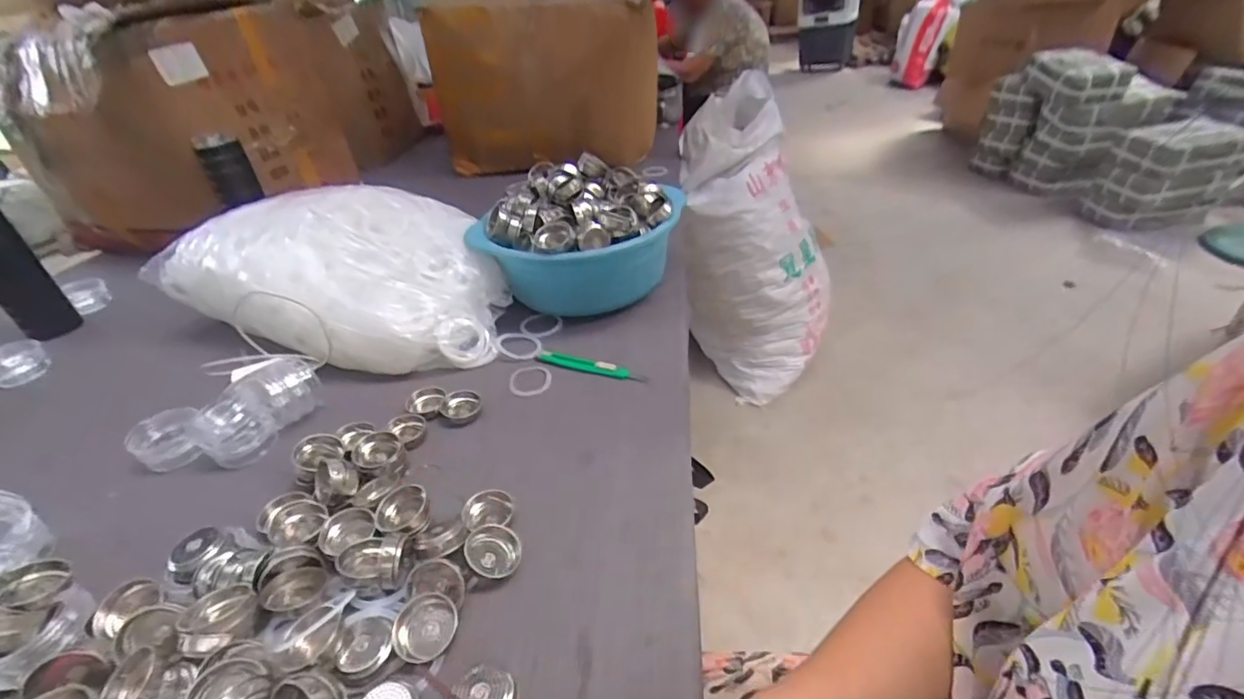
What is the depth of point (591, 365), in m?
0.65
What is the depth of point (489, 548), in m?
0.43
